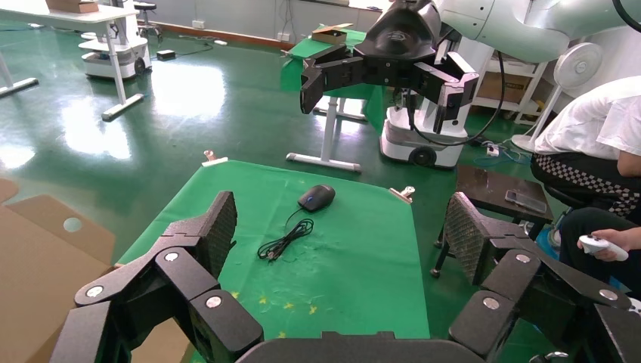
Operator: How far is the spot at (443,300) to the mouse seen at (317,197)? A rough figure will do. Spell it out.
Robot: three feet
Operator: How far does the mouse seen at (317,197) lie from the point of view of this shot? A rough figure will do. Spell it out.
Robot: three feet
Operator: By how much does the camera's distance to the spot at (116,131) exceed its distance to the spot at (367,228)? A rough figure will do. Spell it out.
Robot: five feet
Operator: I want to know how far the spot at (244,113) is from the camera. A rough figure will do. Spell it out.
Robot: nine feet
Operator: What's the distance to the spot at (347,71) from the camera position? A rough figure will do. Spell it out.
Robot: one foot
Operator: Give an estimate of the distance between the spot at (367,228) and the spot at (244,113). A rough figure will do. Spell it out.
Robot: eight feet
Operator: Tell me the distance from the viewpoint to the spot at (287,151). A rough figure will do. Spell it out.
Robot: eight feet
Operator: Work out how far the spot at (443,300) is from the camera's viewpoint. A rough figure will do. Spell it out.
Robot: five feet
